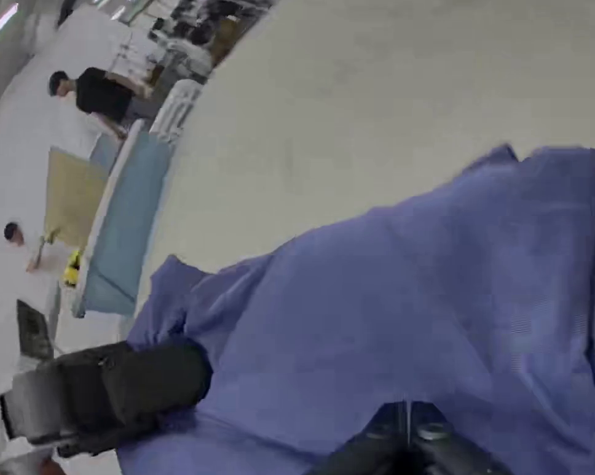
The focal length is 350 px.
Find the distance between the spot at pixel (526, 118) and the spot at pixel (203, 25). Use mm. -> Approx. 6749 millimetres
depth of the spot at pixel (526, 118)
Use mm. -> Approx. 165 millimetres
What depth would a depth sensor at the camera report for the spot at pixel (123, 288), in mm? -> Approx. 917 millimetres
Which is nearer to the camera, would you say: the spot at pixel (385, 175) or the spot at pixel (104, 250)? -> The spot at pixel (385, 175)
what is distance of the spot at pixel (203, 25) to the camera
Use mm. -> Approx. 5494 millimetres
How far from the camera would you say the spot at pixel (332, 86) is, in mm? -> Approx. 372 millimetres
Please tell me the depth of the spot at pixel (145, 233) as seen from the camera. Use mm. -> Approx. 976 millimetres
